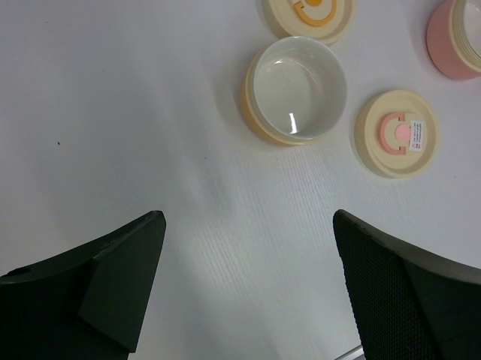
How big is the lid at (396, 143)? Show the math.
Physical size: about 11.3 cm
Edges: (396, 90), (396, 177)
Size in the image = 177 - 90 = 87 px
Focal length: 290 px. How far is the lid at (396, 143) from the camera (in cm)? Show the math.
Depth = focal length * physical size / size in the image = 290 * 11.3 / 87 = 37.7 cm
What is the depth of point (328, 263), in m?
0.369
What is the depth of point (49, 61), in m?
0.296
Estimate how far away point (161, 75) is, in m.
0.322
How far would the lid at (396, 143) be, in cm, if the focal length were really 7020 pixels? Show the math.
Depth = focal length * physical size / size in the image = 7020 * 11.3 / 87 = 911.8 cm
